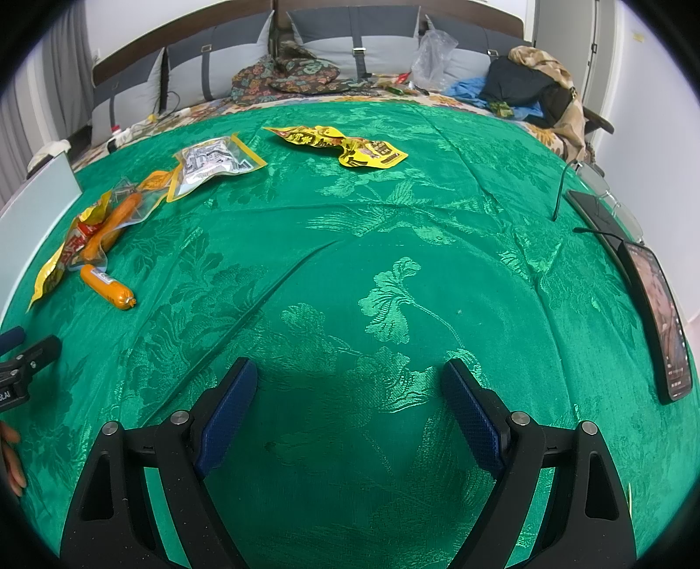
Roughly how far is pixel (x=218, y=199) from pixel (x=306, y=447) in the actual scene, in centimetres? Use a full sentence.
The distance of pixel (x=218, y=199) from pixel (x=306, y=447) is about 20.2 cm.
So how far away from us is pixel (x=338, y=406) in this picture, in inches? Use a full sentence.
From the lens, pixel (x=338, y=406) is about 4.2 in away.
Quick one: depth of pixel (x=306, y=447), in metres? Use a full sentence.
Relative to the camera, pixel (x=306, y=447) sits at a depth of 0.096 m.
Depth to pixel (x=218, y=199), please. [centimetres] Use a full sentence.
The depth of pixel (x=218, y=199) is 20.4 cm.
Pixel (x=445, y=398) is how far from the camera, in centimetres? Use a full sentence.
The camera sees pixel (x=445, y=398) at a depth of 10.7 cm.
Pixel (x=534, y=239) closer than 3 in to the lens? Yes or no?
No.
